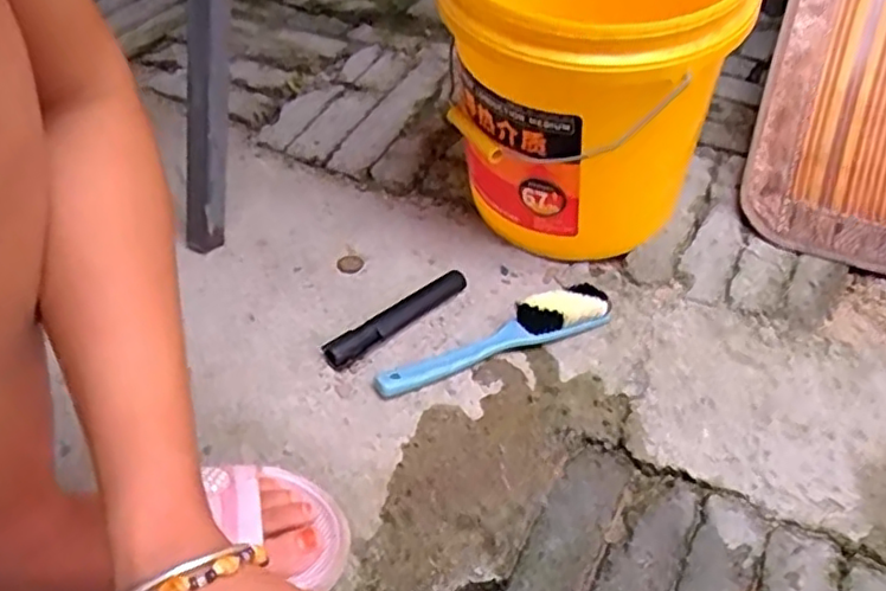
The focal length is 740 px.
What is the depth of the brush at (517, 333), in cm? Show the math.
Opposite edges: (375, 376), (607, 297)
True size across the line of sight ≈ 21.4 cm
Size in pixels = sqrt((607 - 375)^2 + (376 - 297)^2) = 245 px
Distance from the camera = focal length * true size / size in pixels = 740 * 21.4 / 245 = 64.6 cm
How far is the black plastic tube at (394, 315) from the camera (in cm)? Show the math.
Opposite edges: (326, 362), (466, 280)
True size across the line of sight ≈ 14.4 cm
Size in pixels = sqrt((466 - 326)^2 + (362 - 280)^2) = 162 px
Distance from the camera = focal length * true size / size in pixels = 740 * 14.4 / 162 = 65.8 cm
